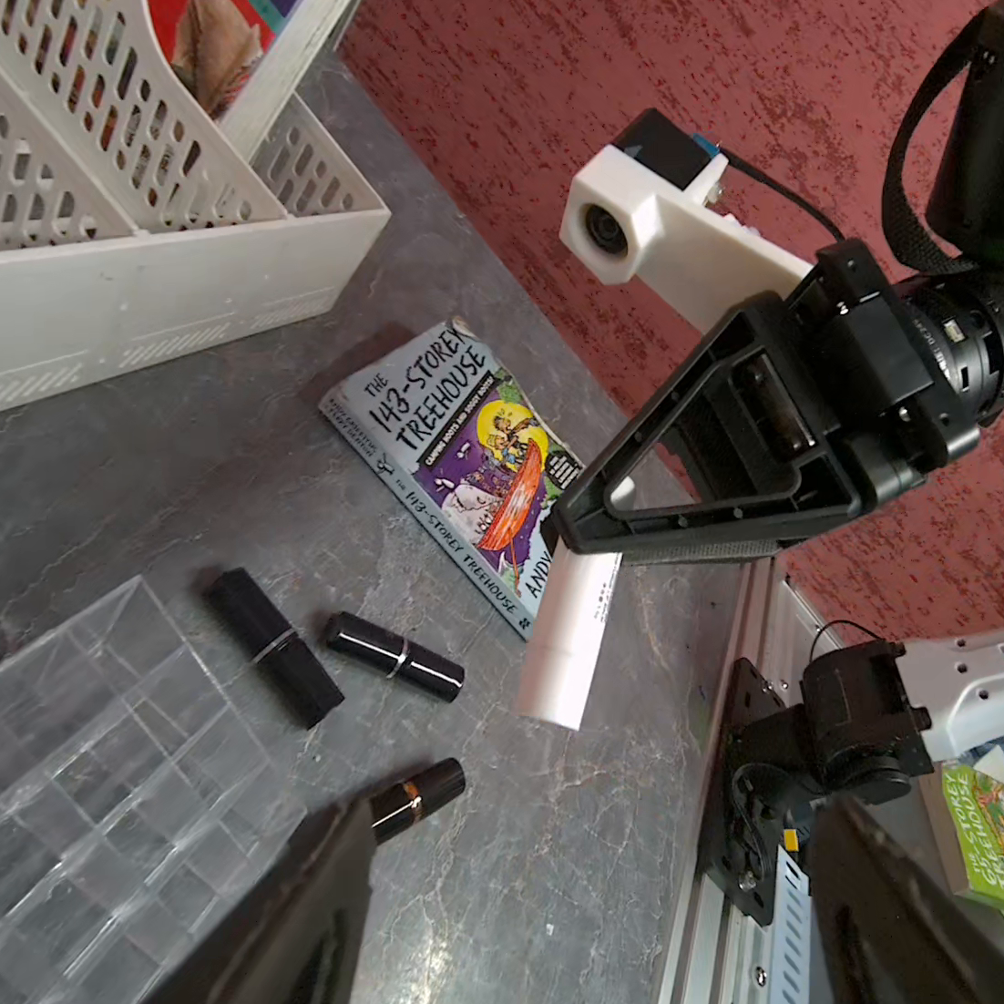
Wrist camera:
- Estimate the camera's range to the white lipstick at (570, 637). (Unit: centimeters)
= 16.3
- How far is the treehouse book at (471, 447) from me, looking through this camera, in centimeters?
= 42.5
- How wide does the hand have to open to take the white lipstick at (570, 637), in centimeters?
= 1.9
